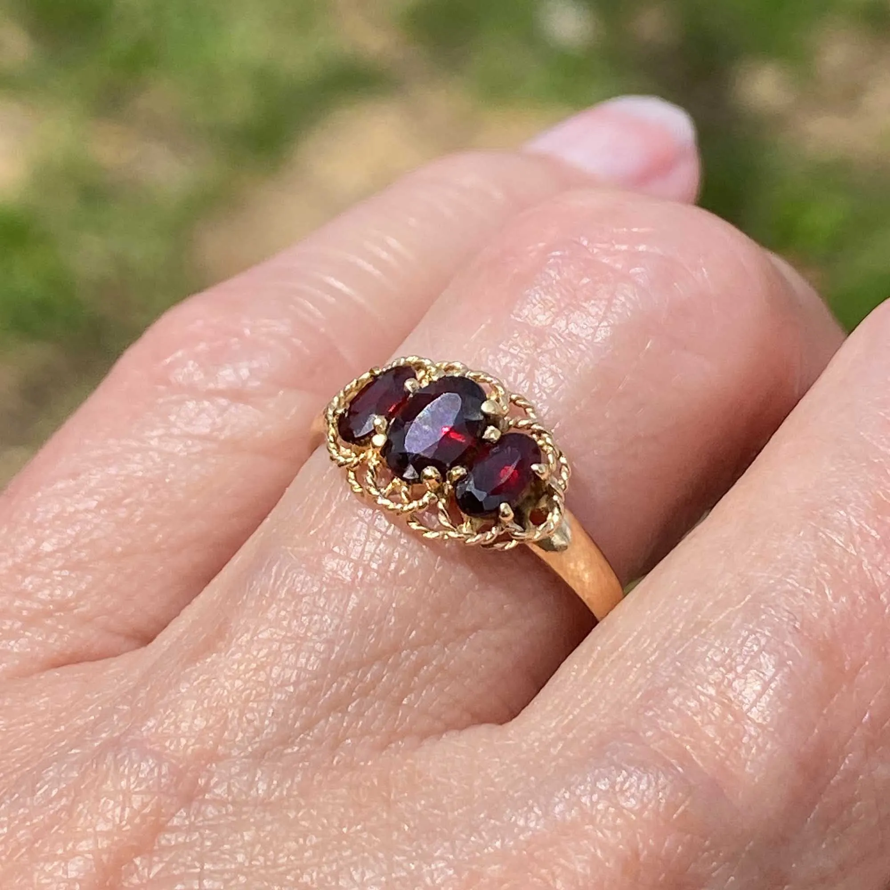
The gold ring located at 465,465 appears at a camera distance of 8.3 cm.
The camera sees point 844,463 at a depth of 8.3 cm.
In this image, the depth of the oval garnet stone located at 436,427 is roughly 8.3 cm.
